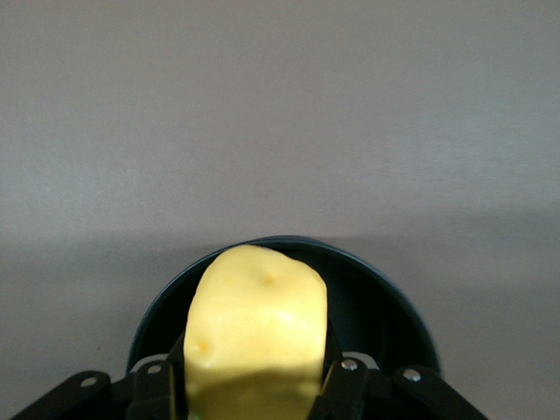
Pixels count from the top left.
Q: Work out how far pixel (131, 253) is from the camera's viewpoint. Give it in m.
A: 0.265 meters
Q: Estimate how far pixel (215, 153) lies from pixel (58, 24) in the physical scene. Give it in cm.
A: 16.1 centimeters
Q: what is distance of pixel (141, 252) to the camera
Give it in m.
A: 0.264 meters
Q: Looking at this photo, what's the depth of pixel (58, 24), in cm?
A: 26.2 centimeters
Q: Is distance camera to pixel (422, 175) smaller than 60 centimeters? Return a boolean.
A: true
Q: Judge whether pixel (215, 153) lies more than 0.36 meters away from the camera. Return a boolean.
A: false
